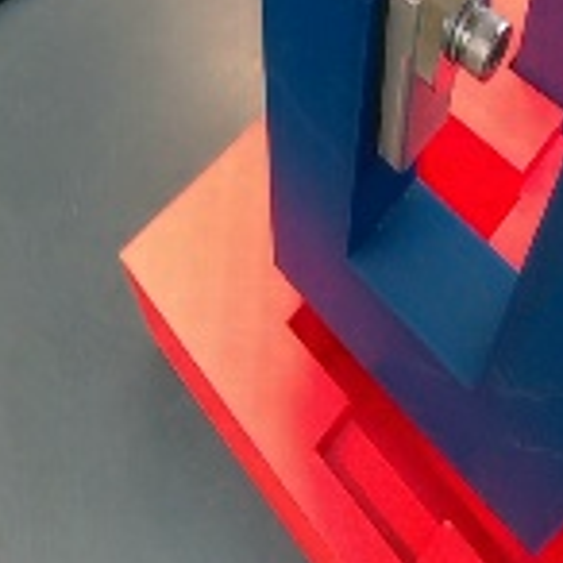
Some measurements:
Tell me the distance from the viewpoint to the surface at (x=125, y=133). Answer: 33.3 centimeters.
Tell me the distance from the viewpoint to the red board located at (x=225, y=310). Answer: 22.2 centimeters.
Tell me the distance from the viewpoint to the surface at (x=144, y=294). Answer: 23.6 centimeters.
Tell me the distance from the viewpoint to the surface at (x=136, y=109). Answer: 34.0 centimeters.
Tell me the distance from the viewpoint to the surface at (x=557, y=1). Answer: 22.4 centimeters.
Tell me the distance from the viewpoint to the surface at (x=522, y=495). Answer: 15.9 centimeters.
